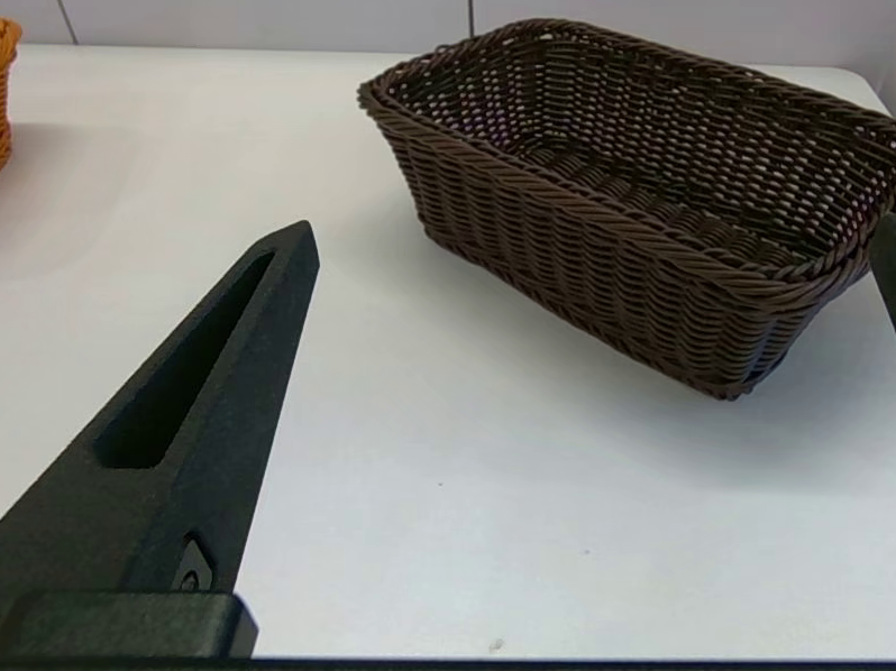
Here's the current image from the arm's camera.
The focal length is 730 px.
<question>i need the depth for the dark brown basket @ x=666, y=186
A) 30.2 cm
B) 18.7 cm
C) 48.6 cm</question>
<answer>C)</answer>
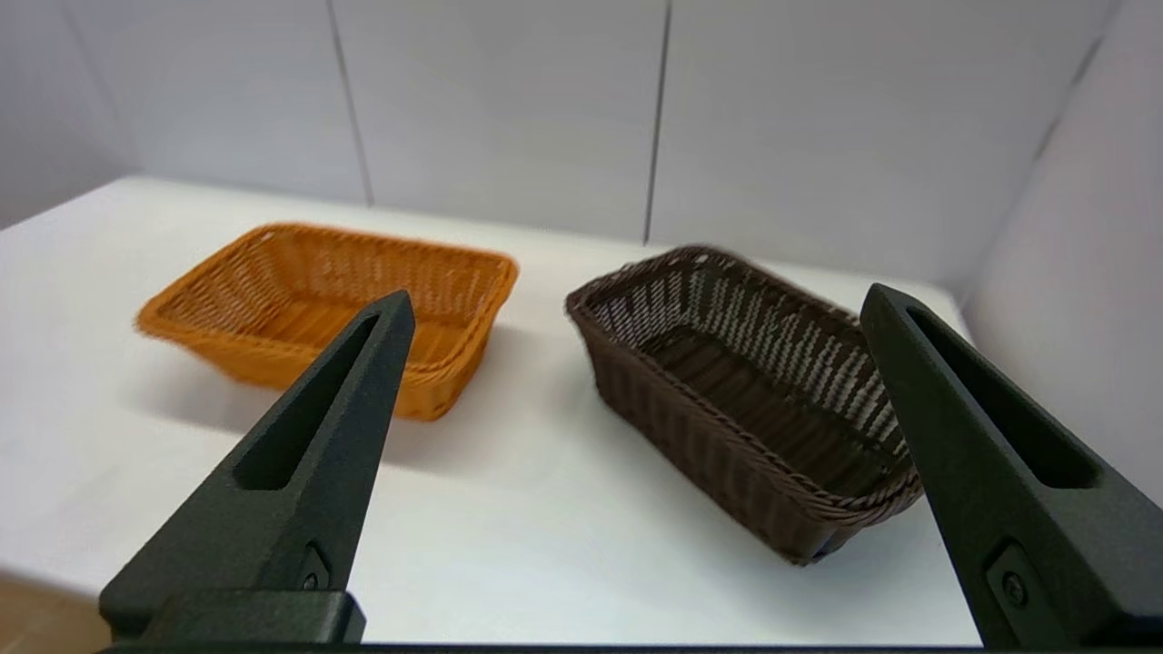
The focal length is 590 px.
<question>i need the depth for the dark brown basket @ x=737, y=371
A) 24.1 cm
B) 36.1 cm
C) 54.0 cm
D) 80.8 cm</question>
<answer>C)</answer>
